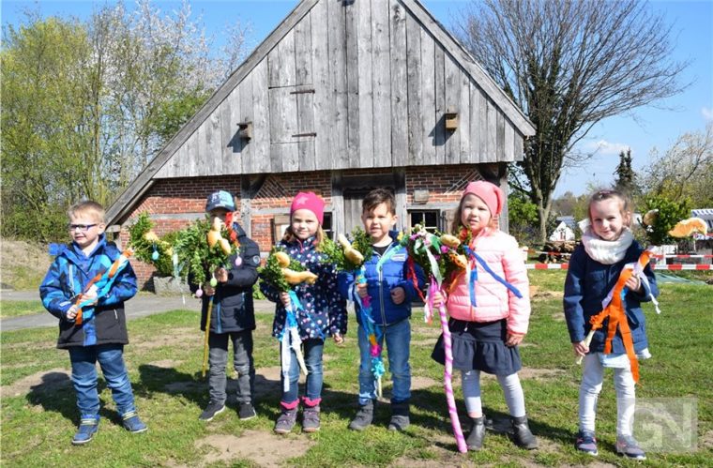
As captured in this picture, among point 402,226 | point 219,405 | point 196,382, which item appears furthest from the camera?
point 402,226

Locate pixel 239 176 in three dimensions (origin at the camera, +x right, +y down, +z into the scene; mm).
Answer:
(-2550, -1249, 11961)

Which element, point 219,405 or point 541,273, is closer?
point 219,405

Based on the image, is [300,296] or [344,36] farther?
[344,36]

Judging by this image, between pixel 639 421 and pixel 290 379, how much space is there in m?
2.47

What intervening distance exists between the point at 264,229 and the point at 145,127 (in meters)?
13.3

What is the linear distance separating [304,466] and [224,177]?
9311 mm

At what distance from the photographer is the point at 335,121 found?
11102mm

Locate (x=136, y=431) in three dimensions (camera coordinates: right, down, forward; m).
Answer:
(-1.68, 1.51, 4.18)

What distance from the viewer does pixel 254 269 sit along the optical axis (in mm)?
4348

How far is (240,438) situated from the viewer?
13.2 ft

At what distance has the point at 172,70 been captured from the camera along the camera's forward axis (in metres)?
22.6

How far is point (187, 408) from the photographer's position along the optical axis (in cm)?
471

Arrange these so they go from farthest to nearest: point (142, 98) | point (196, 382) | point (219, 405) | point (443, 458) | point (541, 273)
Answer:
1. point (142, 98)
2. point (541, 273)
3. point (196, 382)
4. point (219, 405)
5. point (443, 458)

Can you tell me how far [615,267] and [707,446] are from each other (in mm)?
1353

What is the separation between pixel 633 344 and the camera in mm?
3535

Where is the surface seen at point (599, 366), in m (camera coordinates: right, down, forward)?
(1.60, 0.87, 3.61)

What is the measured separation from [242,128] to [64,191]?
581 inches

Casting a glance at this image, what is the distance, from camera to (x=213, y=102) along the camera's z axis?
11562 millimetres

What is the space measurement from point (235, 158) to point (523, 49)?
18335 mm

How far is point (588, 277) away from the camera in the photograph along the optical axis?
11.9 ft

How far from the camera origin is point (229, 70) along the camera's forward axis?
25.6 meters

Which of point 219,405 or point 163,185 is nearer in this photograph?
point 219,405
